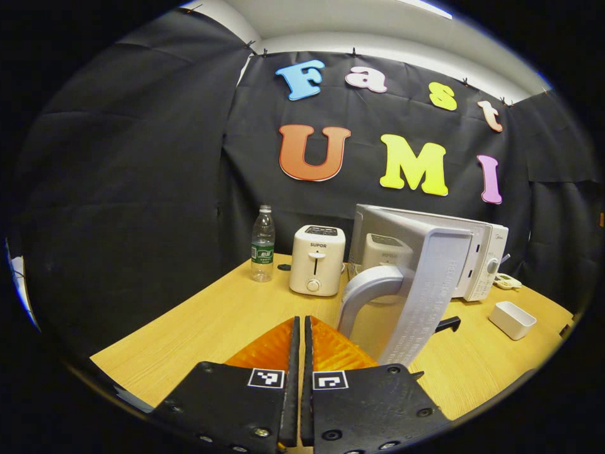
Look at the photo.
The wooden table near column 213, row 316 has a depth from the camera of 30.9 cm.
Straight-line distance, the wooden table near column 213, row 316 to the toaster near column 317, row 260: 24.8 cm.
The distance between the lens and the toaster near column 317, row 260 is 42.2 cm.
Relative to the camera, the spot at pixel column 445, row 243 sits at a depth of 11.0 cm.
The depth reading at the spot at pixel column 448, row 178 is 73.7 cm.
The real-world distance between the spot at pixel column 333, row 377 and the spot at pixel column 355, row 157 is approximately 86.6 cm.
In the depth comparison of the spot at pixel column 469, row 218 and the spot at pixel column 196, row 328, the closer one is the spot at pixel column 196, row 328.
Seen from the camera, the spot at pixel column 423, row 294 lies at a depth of 11.5 cm.
